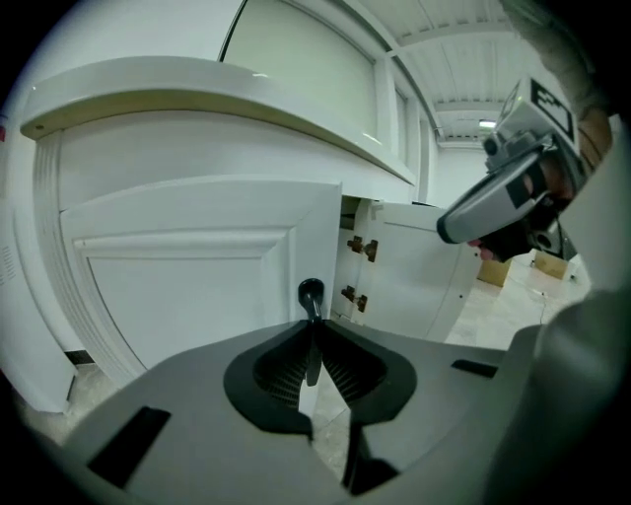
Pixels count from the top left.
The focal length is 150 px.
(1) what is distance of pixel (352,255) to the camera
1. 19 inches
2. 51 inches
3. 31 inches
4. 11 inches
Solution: 1. 19 inches
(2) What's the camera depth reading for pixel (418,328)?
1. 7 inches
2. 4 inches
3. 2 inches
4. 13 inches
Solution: 4. 13 inches
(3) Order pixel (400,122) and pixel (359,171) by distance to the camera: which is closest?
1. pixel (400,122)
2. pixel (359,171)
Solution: 2. pixel (359,171)
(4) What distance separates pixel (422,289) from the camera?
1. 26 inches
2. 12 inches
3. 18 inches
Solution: 2. 12 inches
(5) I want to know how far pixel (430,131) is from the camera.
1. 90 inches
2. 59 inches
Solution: 1. 90 inches
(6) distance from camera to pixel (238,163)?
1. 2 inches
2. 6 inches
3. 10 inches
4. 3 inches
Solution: 2. 6 inches
